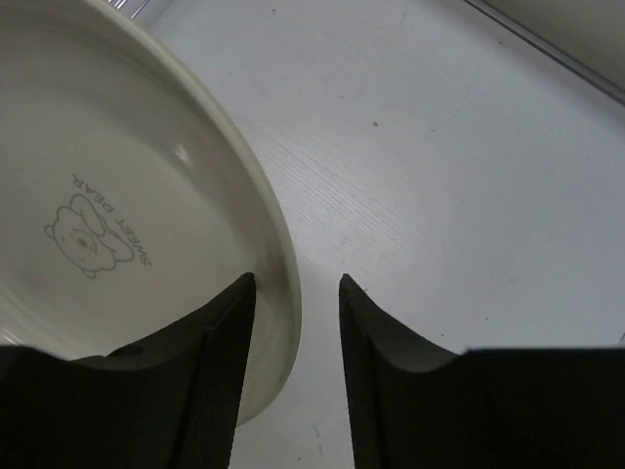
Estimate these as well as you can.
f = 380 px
the point at (605, 111) observed depth: 490 mm
closest to lens, the point at (119, 263) or the point at (169, 62): the point at (169, 62)
the point at (94, 307) depth: 187 mm
the point at (394, 285) camera depth: 455 mm
